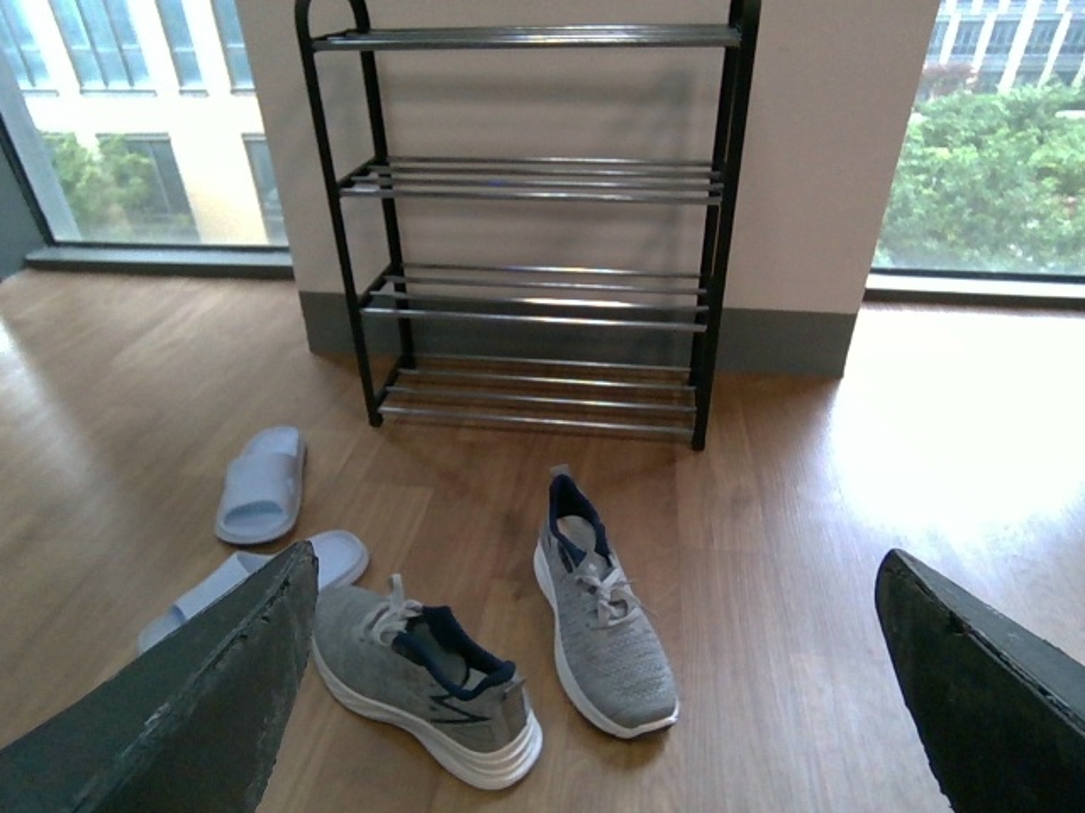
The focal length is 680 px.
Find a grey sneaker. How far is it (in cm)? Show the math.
Pixel: (616, 676)
Endpoints: (544, 525), (644, 732)
Size in pixels = sqrt((644 - 544)^2 + (732 - 525)^2) = 230 px
Actual size: about 22.5 cm
Depth = focal length * actual size / size in pixels = 680 * 22.5 / 230 = 66.5 cm
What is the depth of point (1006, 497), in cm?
87.6
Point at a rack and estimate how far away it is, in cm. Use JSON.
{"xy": [653, 393], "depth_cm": 112.0}
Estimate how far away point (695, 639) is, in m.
0.699
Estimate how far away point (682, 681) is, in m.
0.661
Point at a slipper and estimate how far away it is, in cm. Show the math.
Pixel: (261, 495)
Endpoints: (226, 477), (301, 492)
Size in pixels = sqrt((301 - 226)^2 + (492 - 477)^2) = 76 px
Actual size: about 10.0 cm
Depth = focal length * actual size / size in pixels = 680 * 10.0 / 76 = 89.5 cm
